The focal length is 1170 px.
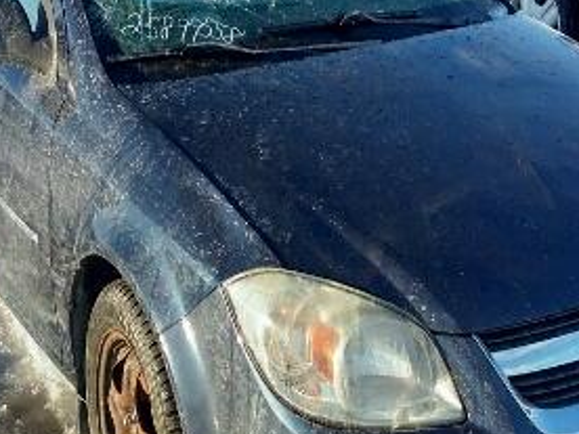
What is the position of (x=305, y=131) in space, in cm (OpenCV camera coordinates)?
(4, -20, 279)

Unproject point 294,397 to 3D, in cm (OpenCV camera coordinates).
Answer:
(1, 36, 228)

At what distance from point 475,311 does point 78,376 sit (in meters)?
1.22

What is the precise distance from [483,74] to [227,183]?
914mm

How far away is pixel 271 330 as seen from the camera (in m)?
2.32

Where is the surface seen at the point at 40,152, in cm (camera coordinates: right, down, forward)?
(-66, -17, 308)

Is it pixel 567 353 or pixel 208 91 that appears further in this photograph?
pixel 208 91

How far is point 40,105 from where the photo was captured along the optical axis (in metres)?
3.12

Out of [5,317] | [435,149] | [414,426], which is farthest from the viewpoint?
[5,317]

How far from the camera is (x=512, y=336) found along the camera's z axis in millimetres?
2311

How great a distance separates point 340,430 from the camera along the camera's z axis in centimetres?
225

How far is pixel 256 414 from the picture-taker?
2305 millimetres

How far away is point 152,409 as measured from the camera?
2612 millimetres

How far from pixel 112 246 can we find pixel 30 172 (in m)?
0.57

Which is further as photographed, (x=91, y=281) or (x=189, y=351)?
(x=91, y=281)

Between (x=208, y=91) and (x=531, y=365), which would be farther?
(x=208, y=91)

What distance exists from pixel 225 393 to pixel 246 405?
0.06 metres

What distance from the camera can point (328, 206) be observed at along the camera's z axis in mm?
2527

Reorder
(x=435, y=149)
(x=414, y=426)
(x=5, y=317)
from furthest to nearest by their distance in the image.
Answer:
(x=5, y=317)
(x=435, y=149)
(x=414, y=426)

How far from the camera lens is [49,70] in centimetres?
310

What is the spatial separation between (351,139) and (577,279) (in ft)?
2.20

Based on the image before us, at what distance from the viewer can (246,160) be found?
2.67 metres

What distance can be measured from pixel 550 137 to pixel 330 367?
93 cm
